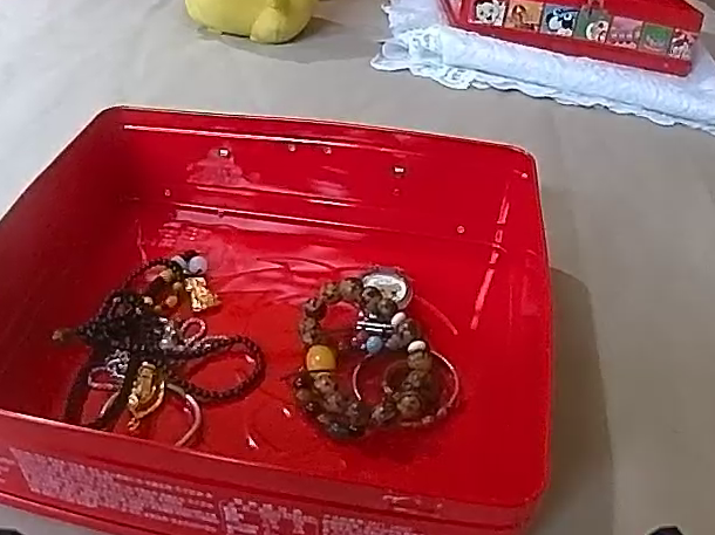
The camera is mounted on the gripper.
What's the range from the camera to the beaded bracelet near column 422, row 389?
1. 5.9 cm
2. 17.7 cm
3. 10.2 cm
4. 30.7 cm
4. 30.7 cm
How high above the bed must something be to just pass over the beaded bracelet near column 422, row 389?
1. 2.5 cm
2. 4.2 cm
1. 2.5 cm
